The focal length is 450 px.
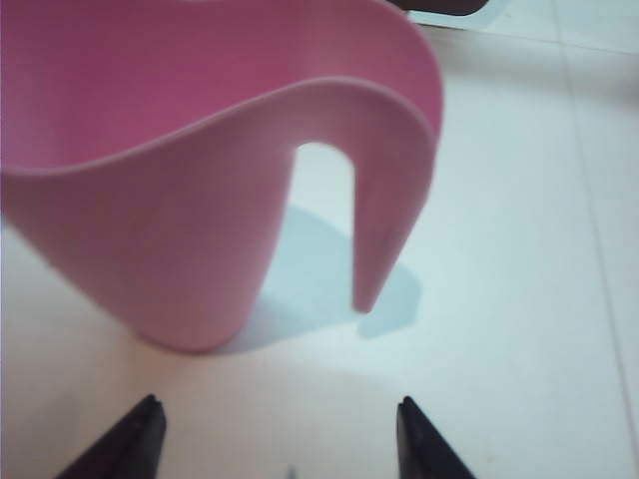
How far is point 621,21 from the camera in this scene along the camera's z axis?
1.975 ft

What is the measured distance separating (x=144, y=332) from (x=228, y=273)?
82 mm

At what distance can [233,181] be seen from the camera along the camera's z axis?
167 millimetres

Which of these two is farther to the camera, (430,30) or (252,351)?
(430,30)

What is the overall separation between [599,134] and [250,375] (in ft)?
1.342

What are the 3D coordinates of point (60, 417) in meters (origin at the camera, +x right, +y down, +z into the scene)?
(-0.160, 0.109, 0.275)

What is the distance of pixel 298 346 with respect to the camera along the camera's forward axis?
12.10 inches

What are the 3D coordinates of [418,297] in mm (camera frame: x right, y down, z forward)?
(69, 44, 334)

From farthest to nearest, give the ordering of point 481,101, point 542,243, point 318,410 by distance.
point 481,101 > point 542,243 > point 318,410

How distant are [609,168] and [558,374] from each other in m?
0.228

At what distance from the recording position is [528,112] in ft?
1.555

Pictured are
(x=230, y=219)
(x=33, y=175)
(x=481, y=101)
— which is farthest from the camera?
(x=481, y=101)

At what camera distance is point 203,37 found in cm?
22.1

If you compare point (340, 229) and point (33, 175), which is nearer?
point (33, 175)

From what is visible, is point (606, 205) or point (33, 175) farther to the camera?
point (606, 205)

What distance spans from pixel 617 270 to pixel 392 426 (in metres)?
0.220

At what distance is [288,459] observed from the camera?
265mm

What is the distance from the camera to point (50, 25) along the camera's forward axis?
198 mm

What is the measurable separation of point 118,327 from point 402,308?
199 millimetres

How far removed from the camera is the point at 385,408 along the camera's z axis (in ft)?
0.932

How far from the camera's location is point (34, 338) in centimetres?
30.5

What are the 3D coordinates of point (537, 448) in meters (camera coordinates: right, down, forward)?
(0.127, 0.126, 0.273)

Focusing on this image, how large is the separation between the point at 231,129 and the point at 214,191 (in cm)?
2.9
